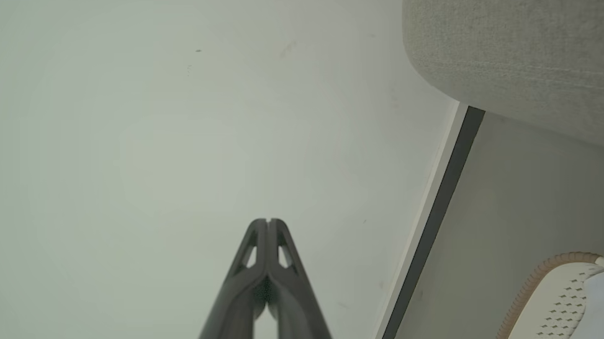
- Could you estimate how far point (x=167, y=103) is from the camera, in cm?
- Roughly 59.4 cm
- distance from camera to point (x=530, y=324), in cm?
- Roughly 38.2 cm
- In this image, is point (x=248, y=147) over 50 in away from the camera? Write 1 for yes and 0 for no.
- 0
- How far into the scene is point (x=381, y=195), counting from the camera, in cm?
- Roughly 72.9 cm
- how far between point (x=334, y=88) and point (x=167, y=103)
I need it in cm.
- Roughly 33.2 cm
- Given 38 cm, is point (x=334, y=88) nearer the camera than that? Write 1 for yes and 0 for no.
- 0
